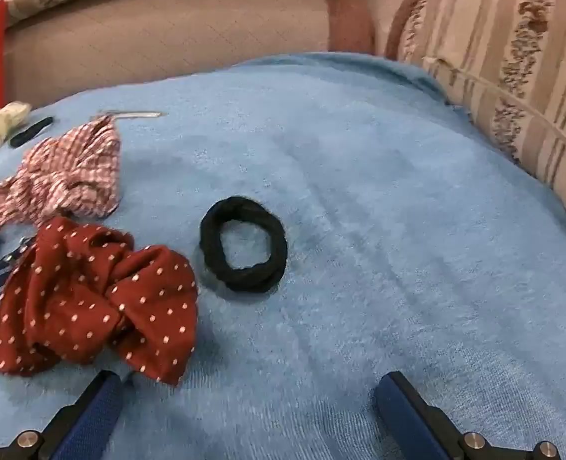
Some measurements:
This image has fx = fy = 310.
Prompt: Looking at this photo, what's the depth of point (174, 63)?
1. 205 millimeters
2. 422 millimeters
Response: 2. 422 millimeters

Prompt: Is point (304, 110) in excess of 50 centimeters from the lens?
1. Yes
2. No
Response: 2. No

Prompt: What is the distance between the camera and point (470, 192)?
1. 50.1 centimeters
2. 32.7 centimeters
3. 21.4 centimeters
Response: 3. 21.4 centimeters

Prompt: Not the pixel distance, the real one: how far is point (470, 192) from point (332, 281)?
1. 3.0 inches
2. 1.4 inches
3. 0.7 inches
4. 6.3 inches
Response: 4. 6.3 inches

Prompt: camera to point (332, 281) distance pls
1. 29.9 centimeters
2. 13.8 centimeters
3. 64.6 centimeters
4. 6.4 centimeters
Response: 2. 13.8 centimeters

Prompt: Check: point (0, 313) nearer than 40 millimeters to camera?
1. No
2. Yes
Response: 1. No

